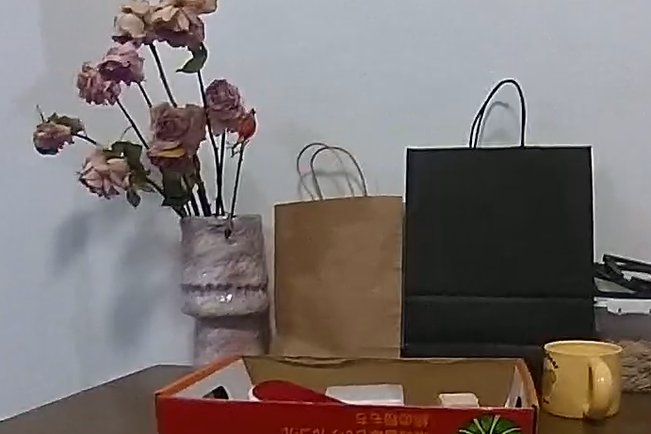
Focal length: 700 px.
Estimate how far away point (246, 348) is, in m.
1.050
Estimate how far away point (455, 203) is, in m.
0.921
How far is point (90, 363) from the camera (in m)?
1.248
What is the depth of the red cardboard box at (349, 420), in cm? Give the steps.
True size ≈ 32.9 cm
Edge pixels: (154, 415), (536, 426)
Size in the image = sqrt((536 - 154)^2 + (426 - 415)^2) = 382 px
Depth = focal length * true size / size in the image = 700 * 32.9 / 382 = 60.3 cm
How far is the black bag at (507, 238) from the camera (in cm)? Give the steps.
True size ≈ 25.7 cm
Edge pixels: (402, 236), (593, 240)
Size in the image = sqrt((593 - 402)^2 + (240 - 236)^2) = 191 px
Depth = focal length * true size / size in the image = 700 * 25.7 / 191 = 94.2 cm
